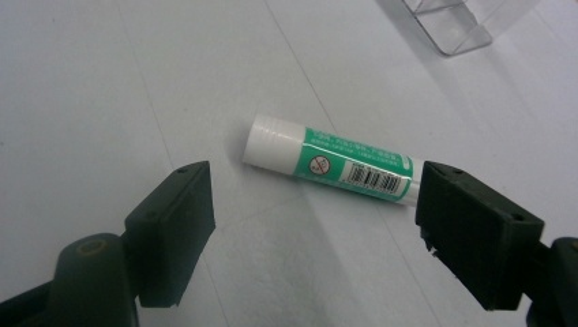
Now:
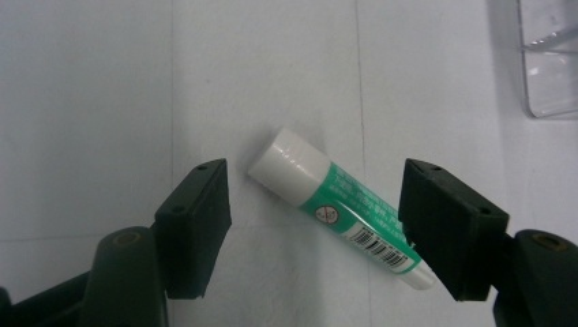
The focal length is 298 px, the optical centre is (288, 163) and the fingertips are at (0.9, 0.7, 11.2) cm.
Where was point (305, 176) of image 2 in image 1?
[288, 140]
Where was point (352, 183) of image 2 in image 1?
[329, 135]
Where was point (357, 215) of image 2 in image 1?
[344, 156]
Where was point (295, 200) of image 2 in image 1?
[289, 168]
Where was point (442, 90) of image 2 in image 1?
[370, 59]
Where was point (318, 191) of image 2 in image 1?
[303, 147]
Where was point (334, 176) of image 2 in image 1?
[312, 132]
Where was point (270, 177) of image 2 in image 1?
[262, 155]
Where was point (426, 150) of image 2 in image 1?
[382, 107]
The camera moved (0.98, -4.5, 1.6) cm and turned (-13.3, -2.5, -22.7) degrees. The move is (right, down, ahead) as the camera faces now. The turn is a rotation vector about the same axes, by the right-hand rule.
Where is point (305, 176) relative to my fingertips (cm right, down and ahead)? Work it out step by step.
Same point in image 1: (288, 140)
Lens distortion: small
With the camera's turn undone = (288, 140) rotated by (13.3, 2.5, 22.7) degrees = (324, 74)
Disparity in y = 74 - 176 = -102 px
Pixels from centre = 74 - 163 = -89 px
Depth = (focal length * move down - pixels from centre * move ahead) / disparity = (298 * (-4.5) - (-89) * 1.6) / (-102) = (-1341 - (-142.4)) / (-102) = -1198.6 / (-102) = 11.8 cm
Right of the camera = (x - centre x) * depth / focal length = (305 - 288) * 11.8 / 298 = 0.7 cm
Down from the camera = (y - centre y) * depth / focal length = (176 - 163) * 11.8 / 298 = 0.5 cm
From the fingertips = (right, down, depth) - fingertips = (0.7, 0.5, 11.8) - (0.9, 0.7, 11.2) = (-0.2, -0.2, 0.6) cm
If I closed now, would that point be between the fingertips? maybe
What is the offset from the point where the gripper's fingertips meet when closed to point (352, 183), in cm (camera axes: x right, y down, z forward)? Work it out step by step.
Same point in image 1: (329, 135)
Lens distortion: small
With the camera's turn undone = (329, 135) rotated by (13.3, 2.5, 22.7) degrees = (366, 86)
Disparity in y = 86 - 183 = -97 px
Pixels from centre = 86 - 163 = -77 px
Depth = (focal length * move down - pixels from centre * move ahead) / disparity = (298 * (-4.5) - (-77) * 1.6) / (-97) = (-1341 - (-123.2)) / (-97) = -1217.8 / (-97) = 12.6 cm
Right of the camera = (x - centre x) * depth / focal length = (352 - 288) * 12.6 / 298 = 2.7 cm
Down from the camera = (y - centre y) * depth / focal length = (183 - 163) * 12.6 / 298 = 0.8 cm
From the fingertips = (right, down, depth) - fingertips = (2.7, 0.8, 12.6) - (0.9, 0.7, 11.2) = (1.8, 0.1, 1.4) cm
If I closed now, would that point be between the fingertips? maybe
